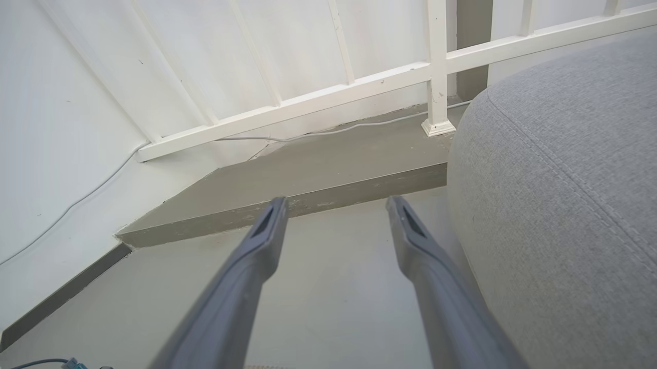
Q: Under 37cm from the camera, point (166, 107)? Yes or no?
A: No
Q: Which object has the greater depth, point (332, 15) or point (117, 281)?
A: point (117, 281)
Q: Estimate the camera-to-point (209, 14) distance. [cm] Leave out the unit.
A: 69.4
